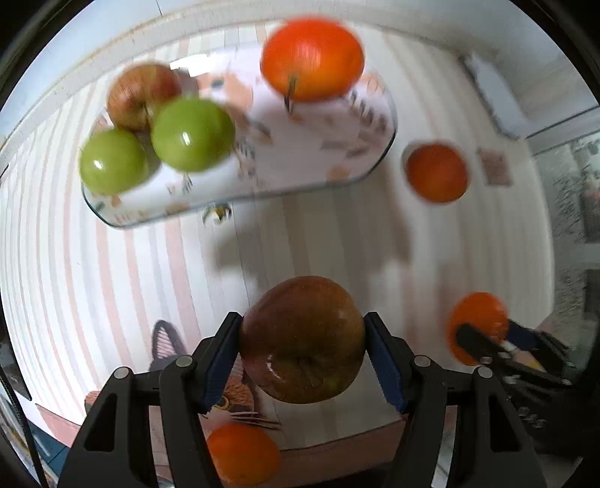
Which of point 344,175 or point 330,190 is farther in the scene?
point 330,190

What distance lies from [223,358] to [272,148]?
0.141 meters

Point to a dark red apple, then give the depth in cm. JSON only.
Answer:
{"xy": [302, 339], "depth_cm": 8.7}

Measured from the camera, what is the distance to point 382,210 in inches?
6.78

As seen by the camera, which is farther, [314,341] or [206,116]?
[206,116]

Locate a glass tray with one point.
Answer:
[337,176]

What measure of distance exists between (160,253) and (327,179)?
0.135 metres

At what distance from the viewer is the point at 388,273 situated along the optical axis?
6.76 inches

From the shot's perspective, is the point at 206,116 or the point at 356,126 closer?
the point at 206,116

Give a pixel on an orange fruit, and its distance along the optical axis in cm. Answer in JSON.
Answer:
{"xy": [312, 60], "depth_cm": 10.3}

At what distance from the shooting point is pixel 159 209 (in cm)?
13.4

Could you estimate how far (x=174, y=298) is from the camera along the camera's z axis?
15.4 centimetres

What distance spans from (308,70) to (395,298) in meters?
0.177

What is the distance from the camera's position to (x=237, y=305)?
0.522ft

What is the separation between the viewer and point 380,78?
0.581ft

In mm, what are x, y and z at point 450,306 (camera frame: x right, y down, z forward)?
(139, 47, 179)

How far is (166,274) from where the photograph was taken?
0.503ft

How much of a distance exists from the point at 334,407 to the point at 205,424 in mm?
117

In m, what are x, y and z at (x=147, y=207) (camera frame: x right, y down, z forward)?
(-0.110, -0.035, 0.136)

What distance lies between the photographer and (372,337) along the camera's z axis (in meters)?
0.094
